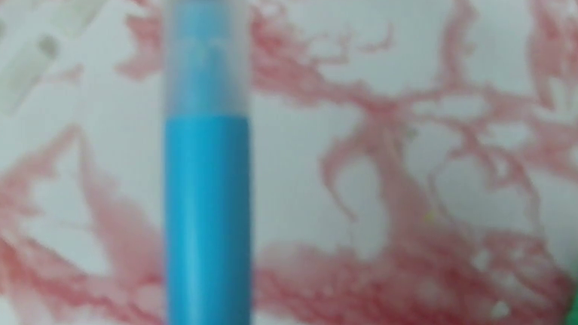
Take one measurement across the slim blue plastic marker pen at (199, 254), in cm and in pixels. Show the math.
True size ≈ 1.3 cm
Endpoints: (166, 255), (250, 254)
Size in the image = sqrt((250 - 166)^2 + (255 - 254)^2) = 84 px
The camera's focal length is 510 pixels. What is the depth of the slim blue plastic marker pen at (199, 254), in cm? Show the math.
Distance = focal length * true size / size in the image = 510 * 1.3 / 84 = 7.9 cm
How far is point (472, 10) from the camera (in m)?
0.173
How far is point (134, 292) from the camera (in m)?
0.191
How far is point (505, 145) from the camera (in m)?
0.162
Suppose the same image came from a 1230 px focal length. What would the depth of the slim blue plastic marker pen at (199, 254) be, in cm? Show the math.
Distance = focal length * true size / size in the image = 1230 * 1.3 / 84 = 19.0 cm
